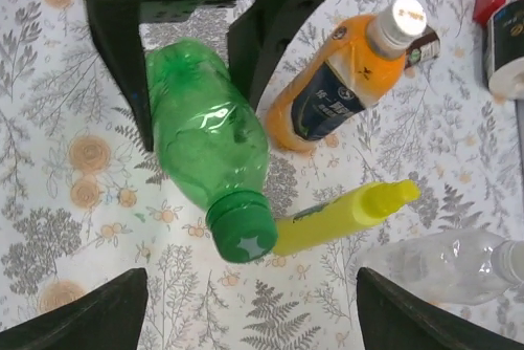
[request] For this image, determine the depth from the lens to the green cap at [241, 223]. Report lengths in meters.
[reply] 0.185
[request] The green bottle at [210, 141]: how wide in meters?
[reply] 0.054
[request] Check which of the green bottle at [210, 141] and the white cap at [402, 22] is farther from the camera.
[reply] white cap
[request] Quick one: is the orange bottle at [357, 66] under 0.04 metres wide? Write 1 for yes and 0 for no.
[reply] 0
